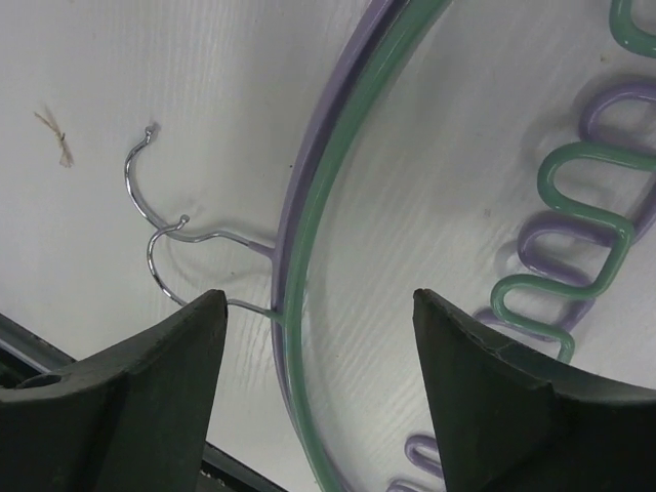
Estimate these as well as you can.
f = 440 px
lens-to-spot at (x=596, y=247) distance:
15.3 cm
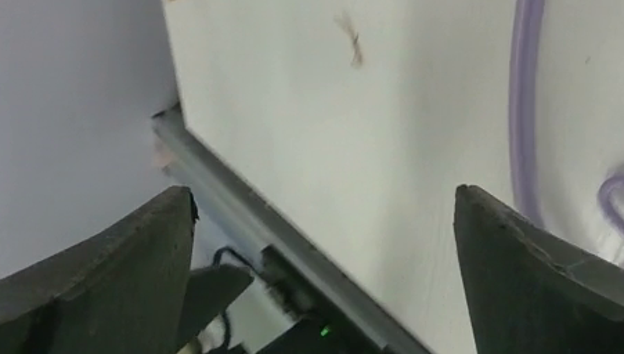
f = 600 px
lens-to-spot at (x=122, y=307) distance:
10.0 cm
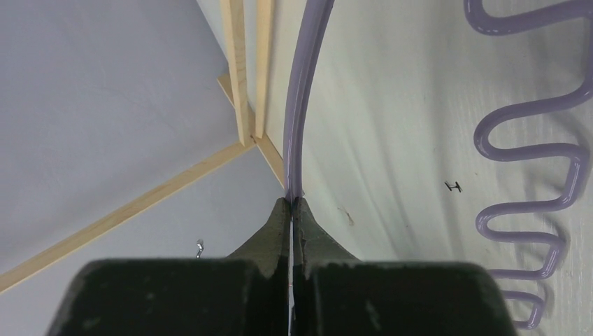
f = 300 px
lens-to-spot at (x=511, y=271) distance:
16.9 cm
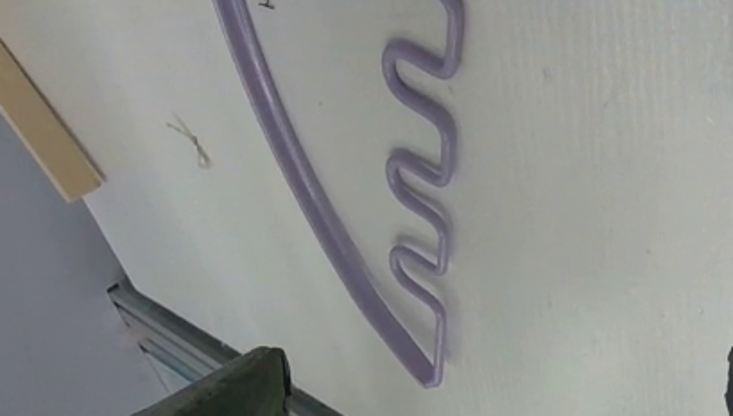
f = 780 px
lens-to-spot at (x=660, y=377) distance:
25.6 cm
